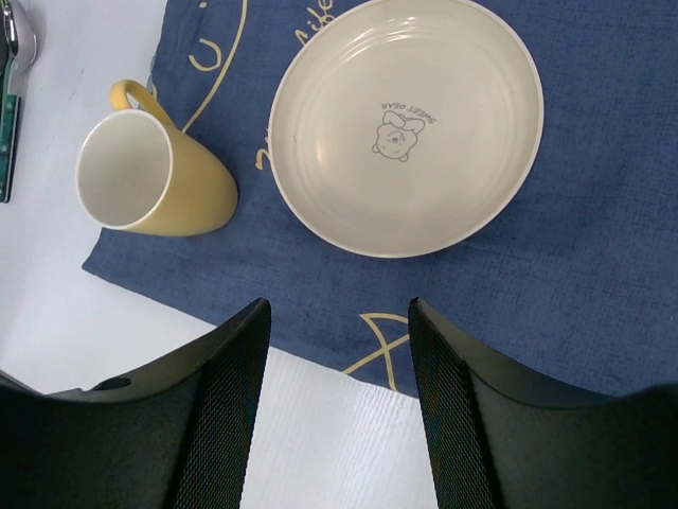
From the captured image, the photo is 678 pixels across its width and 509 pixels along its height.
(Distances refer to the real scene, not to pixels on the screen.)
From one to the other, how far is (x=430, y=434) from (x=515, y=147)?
22.9 cm

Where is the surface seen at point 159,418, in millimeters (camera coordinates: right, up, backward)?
(-27, -24, -61)

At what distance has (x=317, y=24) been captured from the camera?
0.348 meters

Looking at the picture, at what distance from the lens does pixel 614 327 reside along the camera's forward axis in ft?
0.874

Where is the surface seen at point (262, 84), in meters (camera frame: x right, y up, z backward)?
(-0.071, 0.150, -0.359)

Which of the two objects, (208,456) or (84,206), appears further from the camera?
(84,206)

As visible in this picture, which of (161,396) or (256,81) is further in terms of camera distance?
(256,81)

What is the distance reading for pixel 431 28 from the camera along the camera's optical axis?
1.018 feet

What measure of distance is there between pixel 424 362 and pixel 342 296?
0.636 ft

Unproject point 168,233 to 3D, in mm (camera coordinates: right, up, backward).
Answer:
(-130, 17, -307)

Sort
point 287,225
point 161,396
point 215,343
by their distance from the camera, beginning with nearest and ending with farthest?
1. point 161,396
2. point 215,343
3. point 287,225

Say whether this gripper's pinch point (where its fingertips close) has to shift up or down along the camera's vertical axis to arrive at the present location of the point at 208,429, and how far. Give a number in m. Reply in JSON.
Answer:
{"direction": "down", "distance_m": 0.018}

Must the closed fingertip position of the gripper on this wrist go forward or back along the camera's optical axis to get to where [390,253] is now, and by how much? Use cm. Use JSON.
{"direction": "forward", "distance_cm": 14.0}

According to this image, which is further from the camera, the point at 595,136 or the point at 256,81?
the point at 256,81

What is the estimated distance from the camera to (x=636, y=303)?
0.263 meters

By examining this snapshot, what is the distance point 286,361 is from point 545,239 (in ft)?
0.702

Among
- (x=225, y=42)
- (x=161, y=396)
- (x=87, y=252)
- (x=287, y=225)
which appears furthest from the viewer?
(x=87, y=252)

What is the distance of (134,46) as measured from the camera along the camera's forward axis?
407 millimetres

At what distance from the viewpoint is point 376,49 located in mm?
327

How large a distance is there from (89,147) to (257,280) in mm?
152

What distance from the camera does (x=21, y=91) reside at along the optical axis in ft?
1.471

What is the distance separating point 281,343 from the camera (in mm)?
327

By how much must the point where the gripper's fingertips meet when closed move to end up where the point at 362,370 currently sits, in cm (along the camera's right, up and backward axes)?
(1.5, -6.7, -15.6)

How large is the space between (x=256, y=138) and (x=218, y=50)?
0.307ft

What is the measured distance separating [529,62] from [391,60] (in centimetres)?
10.2

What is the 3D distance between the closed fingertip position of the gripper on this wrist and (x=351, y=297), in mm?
167

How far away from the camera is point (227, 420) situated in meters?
0.096
